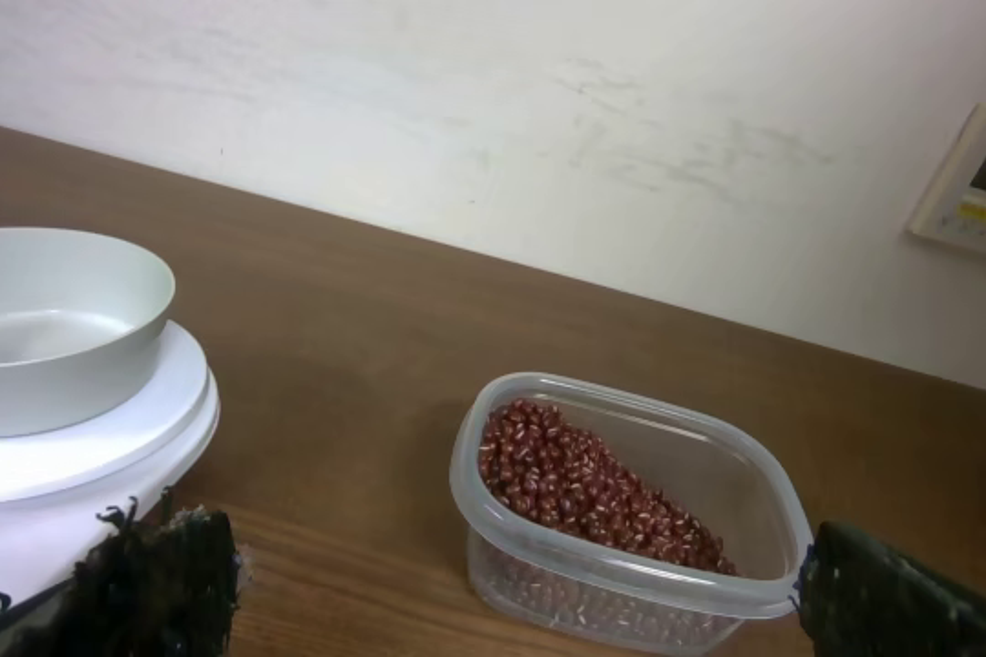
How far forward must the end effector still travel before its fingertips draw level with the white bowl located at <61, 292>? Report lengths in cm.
Roughly 21.3 cm ahead of the tips.

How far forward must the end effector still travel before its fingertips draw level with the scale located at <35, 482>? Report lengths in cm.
Roughly 11.4 cm ahead of the tips.

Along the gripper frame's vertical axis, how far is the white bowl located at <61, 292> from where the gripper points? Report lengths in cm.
Move 4.0 cm down.

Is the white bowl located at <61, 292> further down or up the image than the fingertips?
In the image, the white bowl located at <61, 292> appears further up.

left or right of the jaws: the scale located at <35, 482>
Left, as far as I can tell.

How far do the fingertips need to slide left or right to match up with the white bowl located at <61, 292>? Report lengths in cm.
My estimate is 24.6 cm left.

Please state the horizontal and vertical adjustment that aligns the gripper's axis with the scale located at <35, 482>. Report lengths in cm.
Move the gripper 19.8 cm left and 8.3 cm down.

